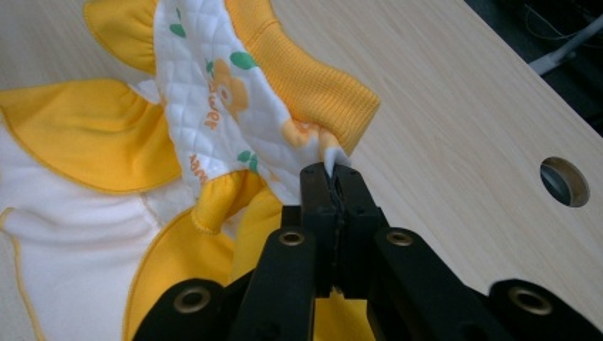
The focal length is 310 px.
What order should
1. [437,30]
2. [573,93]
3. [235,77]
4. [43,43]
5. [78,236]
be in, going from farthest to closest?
[573,93], [437,30], [43,43], [78,236], [235,77]

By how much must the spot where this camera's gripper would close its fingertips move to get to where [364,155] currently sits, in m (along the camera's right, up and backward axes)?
(0.043, 0.018, -0.140)

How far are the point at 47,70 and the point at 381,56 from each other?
281 millimetres

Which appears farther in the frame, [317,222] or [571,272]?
[571,272]

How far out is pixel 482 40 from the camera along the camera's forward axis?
0.338 metres

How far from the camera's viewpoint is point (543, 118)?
30.8 centimetres

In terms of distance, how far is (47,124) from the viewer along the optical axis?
0.208m

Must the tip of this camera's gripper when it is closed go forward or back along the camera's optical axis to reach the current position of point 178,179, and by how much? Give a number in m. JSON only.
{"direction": "forward", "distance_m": 0.100}

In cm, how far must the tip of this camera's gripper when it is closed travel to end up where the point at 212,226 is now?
6.0

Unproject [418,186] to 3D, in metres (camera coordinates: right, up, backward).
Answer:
(0.096, -0.014, -0.250)

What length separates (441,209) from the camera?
24.6 cm

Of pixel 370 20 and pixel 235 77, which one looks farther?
pixel 370 20

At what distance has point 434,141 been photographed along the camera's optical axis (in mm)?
271

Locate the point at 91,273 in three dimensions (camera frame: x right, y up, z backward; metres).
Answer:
(-0.125, -0.062, -0.183)

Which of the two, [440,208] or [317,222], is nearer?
[317,222]

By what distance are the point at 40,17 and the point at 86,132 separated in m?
0.124

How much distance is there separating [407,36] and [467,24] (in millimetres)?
84

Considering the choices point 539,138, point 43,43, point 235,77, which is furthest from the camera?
point 539,138

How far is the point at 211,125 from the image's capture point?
5.05 inches

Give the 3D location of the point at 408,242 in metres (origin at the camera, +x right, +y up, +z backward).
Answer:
(0.024, -0.016, -0.068)

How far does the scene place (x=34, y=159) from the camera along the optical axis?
0.648ft

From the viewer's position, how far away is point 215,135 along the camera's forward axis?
0.127 m

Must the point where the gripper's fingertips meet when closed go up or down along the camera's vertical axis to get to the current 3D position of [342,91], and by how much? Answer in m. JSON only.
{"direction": "up", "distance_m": 0.030}

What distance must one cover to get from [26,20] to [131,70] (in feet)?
0.304

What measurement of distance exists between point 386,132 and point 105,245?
0.729ft

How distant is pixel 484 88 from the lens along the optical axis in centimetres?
30.9
